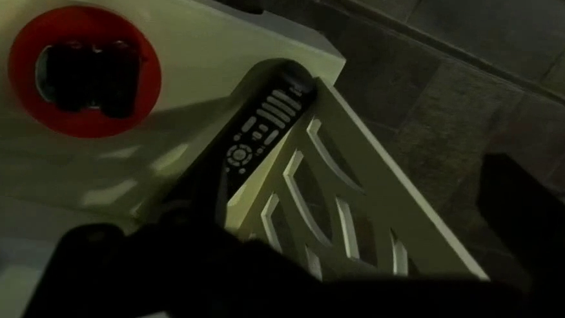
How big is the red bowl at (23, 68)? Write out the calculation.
Physical span ≈ 11.5 cm
Edge pixels: (67, 134), (102, 9)
Span in the image = √((102 − 67)² + (134 − 9)²) = 130 px
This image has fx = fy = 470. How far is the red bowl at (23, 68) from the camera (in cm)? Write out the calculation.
Distance from the camera = focal length × physical span ÷ span in the image = 470 × 11.5 ÷ 130 = 41.6 cm
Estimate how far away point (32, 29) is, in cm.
37.4
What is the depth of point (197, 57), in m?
0.450
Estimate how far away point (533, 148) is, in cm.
75.1
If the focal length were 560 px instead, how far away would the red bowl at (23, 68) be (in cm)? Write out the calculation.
Distance from the camera = focal length × physical span ÷ span in the image = 560 × 11.5 ÷ 130 = 49.5 cm
